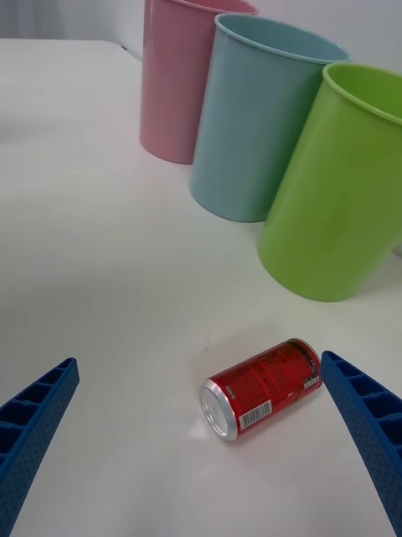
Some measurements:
In the real world, the longest dimension of the can at x=234, y=401 is about 114 millimetres.
From the look of it, the can at x=234, y=401 is 257 millimetres from the camera.
A grasp on the can at x=234, y=401 requires a jaw opening of about 50 millimetres.
